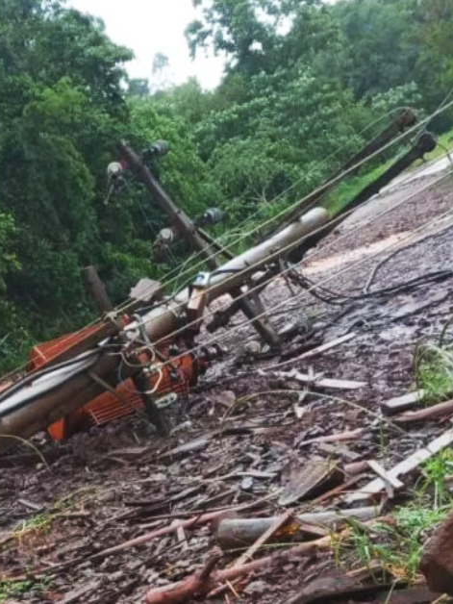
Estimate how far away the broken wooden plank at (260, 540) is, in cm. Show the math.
Opposite edges: (235, 567), (293, 509)
Physical size ≈ 37.2 cm
Apparent size = √((293 - 235)² + (567 - 509)²) = 82 px
Focal length ≈ 840 px
Distance from the camera = focal length × physical size / apparent size = 840 × 37.2 / 82 = 381.1 cm
